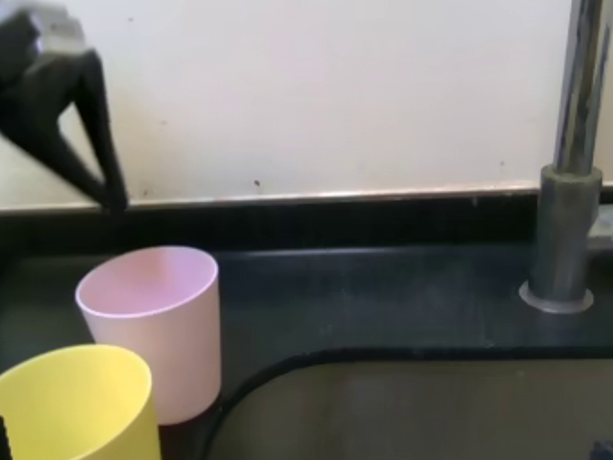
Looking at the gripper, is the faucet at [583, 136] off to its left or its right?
right
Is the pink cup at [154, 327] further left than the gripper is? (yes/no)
yes
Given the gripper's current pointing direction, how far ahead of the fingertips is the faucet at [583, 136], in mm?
about 308 millimeters
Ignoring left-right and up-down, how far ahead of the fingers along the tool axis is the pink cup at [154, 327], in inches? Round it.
about 7 inches
